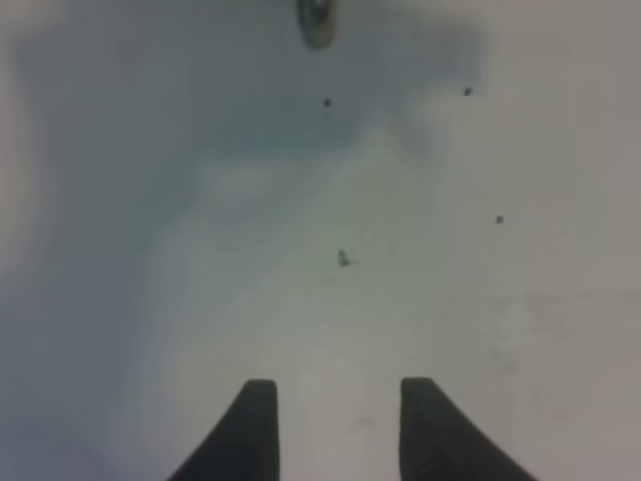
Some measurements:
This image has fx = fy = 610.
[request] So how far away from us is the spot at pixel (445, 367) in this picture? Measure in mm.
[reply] 280 mm
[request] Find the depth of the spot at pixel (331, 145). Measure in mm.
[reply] 257 mm
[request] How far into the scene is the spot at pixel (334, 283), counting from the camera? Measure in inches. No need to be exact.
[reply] 11 in
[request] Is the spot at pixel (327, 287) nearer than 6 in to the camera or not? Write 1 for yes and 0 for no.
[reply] 0
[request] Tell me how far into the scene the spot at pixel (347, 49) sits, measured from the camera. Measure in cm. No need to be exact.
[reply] 25 cm
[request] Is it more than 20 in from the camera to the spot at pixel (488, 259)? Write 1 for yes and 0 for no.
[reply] 0
